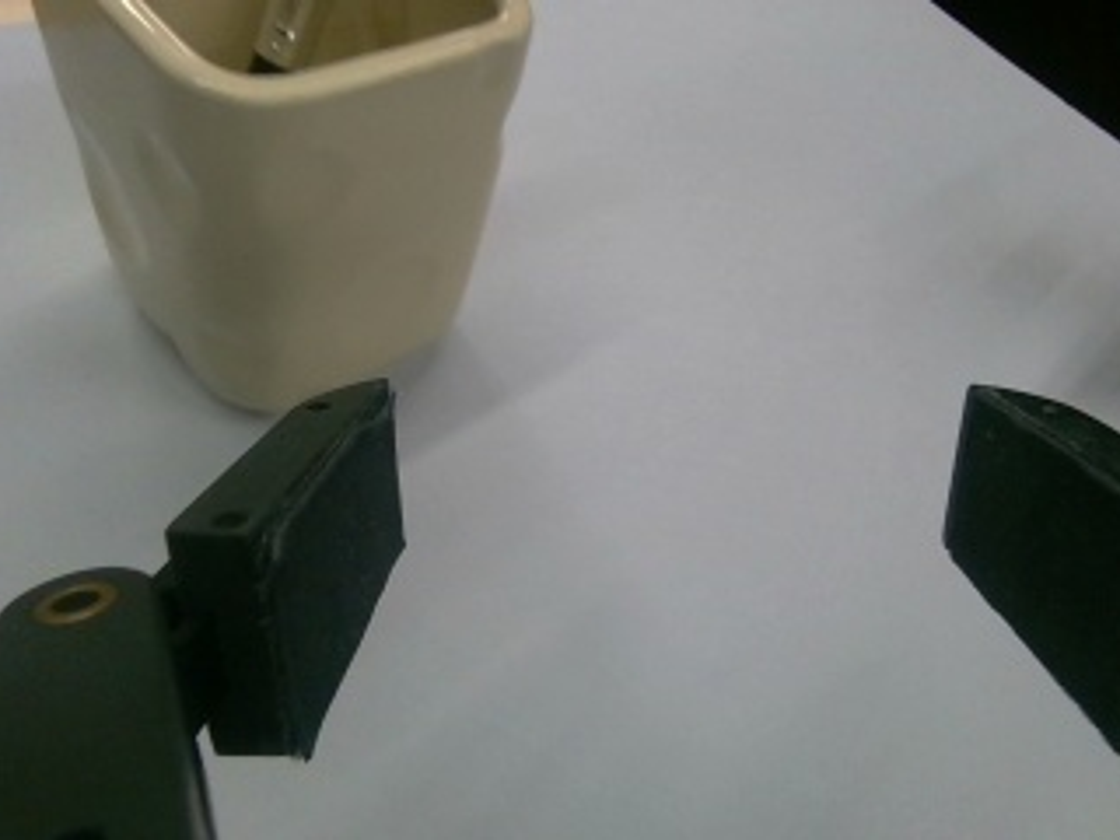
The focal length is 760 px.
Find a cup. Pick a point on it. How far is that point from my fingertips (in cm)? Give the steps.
Where the fingertips would meet: at (666, 433), depth ≈ 11.2 cm
Cup: at (292, 187), depth ≈ 14.4 cm
Forward = object depth - fingertip depth = 14.4 - 11.2 = 3.2 cm
Right of the fingertips ≈ -6.8 cm
Down from the fingertips ≈ -4.6 cm
Total distance = √(forward² + right² + down²) = √(3.2² + (-6.8)² + (-4.6)²) = 8.8 cm
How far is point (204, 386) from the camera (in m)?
0.214
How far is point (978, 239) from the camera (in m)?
0.378
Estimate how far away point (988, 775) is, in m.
0.225
